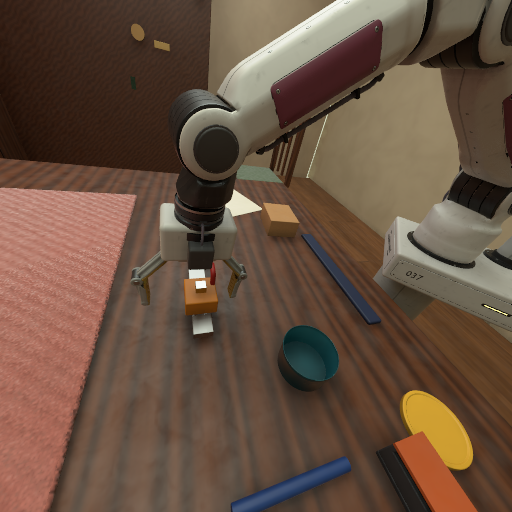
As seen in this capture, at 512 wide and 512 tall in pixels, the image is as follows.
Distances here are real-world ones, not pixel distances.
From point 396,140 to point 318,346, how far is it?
9.409 feet

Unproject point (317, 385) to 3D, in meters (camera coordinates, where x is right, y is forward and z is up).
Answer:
(0.099, 0.350, -0.208)

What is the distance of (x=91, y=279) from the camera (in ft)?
1.47

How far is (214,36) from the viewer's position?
2511 mm

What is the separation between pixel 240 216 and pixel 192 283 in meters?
0.43

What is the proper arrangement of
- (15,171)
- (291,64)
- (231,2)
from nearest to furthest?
(291,64) < (15,171) < (231,2)

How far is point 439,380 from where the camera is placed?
43.0 cm

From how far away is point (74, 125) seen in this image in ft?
7.19

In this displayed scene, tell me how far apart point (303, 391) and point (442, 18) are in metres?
0.48

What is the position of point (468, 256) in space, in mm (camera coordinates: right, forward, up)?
(509, 521, -1)

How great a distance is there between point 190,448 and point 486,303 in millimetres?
659

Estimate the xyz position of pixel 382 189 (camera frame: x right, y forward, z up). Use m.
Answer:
(1.516, 2.608, 0.797)

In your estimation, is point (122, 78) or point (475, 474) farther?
point (122, 78)

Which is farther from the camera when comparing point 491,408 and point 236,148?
point 491,408

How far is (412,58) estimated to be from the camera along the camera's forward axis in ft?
0.77

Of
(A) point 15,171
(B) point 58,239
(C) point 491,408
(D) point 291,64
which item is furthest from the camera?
(A) point 15,171

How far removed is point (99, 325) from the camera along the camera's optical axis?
0.38 m

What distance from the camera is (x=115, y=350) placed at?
14.24 inches

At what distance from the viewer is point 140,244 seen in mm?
580

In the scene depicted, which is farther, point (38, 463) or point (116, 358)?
point (116, 358)

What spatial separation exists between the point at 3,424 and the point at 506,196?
892mm

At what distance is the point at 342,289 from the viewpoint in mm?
580

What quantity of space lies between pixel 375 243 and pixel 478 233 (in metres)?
2.17
